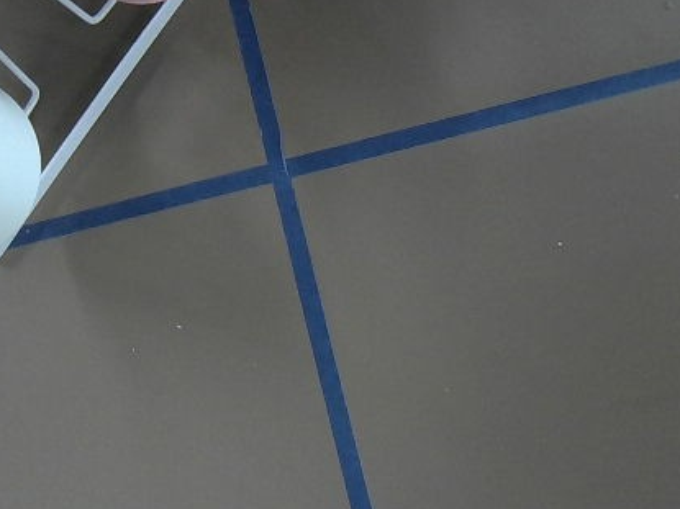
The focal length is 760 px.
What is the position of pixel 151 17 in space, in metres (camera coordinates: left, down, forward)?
(0.096, -0.121, 0.382)

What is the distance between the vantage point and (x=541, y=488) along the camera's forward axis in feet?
1.24

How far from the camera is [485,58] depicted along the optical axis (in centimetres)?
38.5

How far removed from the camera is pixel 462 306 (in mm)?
381

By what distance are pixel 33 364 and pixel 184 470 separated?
0.09 meters

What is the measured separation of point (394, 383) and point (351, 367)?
0.074 ft

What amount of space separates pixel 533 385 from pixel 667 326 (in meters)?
0.07

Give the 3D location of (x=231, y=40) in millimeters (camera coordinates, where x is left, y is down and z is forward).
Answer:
(55, -109, 385)

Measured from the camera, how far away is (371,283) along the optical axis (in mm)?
381

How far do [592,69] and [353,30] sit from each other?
0.394 feet

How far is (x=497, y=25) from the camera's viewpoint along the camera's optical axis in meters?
0.39

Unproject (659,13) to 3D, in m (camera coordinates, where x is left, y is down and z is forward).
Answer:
(-0.158, -0.119, 0.386)

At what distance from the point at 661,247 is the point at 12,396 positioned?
33.2cm

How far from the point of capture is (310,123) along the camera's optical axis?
1.258 feet

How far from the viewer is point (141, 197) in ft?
1.25

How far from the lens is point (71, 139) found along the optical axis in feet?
1.24

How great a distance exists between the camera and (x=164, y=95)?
38.3 centimetres
